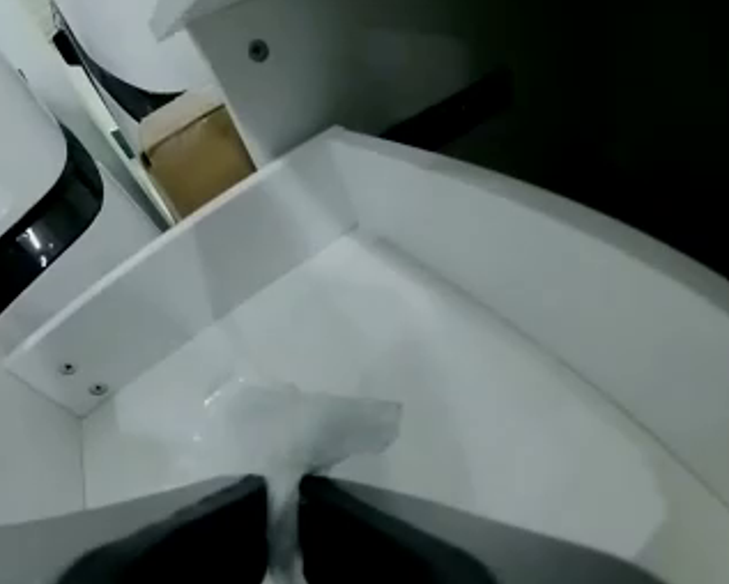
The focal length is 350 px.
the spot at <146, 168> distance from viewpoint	0.295 m
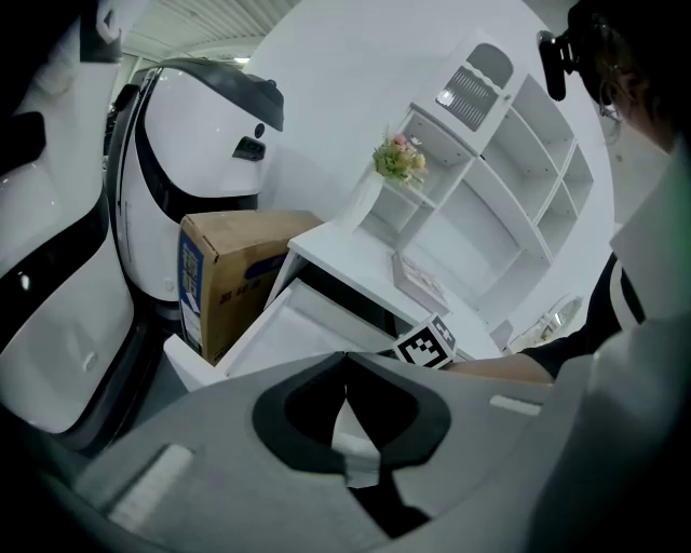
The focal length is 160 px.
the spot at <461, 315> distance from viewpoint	0.590 m
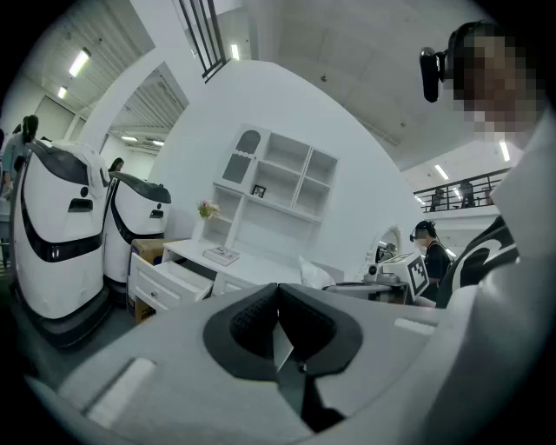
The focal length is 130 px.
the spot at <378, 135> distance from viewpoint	1.867 m
